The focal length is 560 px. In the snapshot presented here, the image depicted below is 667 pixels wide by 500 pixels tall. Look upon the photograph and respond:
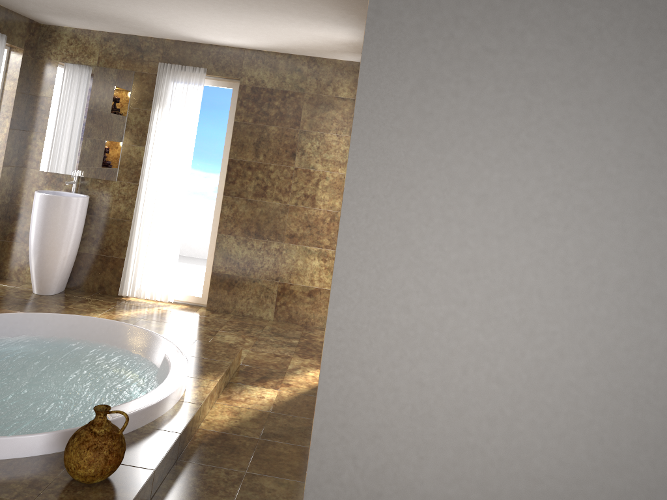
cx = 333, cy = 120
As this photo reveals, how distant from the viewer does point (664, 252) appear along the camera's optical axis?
140cm

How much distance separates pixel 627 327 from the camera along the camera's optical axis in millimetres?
1393

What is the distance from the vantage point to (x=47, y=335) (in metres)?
3.83

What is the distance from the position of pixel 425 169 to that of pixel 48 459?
2.10 metres

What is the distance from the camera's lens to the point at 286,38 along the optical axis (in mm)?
4745

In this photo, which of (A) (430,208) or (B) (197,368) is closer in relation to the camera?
(A) (430,208)

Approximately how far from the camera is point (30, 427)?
2.65m

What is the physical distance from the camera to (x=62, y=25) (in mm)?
5549

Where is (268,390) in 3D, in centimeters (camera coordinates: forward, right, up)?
(363, -42, -174)

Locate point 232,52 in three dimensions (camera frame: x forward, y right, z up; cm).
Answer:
(545, -98, 66)

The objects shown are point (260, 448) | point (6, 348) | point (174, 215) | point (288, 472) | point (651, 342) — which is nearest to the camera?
point (651, 342)

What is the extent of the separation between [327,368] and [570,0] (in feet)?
3.74

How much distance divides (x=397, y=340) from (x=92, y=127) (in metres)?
4.77

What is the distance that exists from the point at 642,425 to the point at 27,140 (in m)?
5.60

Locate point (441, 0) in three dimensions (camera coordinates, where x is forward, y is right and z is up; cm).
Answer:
(150, 29, 32)

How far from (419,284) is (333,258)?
3882 millimetres

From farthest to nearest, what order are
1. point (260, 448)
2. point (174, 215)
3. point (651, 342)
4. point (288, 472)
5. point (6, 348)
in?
point (174, 215), point (6, 348), point (260, 448), point (288, 472), point (651, 342)

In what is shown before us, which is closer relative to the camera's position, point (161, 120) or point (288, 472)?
point (288, 472)

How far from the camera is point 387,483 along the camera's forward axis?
1.39 meters

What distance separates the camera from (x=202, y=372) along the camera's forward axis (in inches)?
136

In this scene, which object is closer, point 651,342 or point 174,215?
point 651,342

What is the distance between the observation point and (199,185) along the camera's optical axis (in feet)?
65.8

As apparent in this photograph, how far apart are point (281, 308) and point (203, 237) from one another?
300 cm
